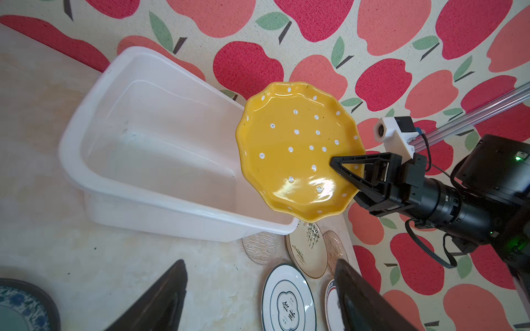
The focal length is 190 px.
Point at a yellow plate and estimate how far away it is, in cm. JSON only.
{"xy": [297, 128], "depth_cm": 28.5}
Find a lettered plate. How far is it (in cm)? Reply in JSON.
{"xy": [288, 304], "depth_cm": 45.5}
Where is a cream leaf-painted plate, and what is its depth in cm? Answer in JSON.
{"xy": [304, 242], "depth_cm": 59.6}
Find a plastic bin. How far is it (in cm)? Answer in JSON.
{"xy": [150, 154], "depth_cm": 38.9}
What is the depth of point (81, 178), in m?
0.168
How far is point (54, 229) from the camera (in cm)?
26.1
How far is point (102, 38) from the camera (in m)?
0.368
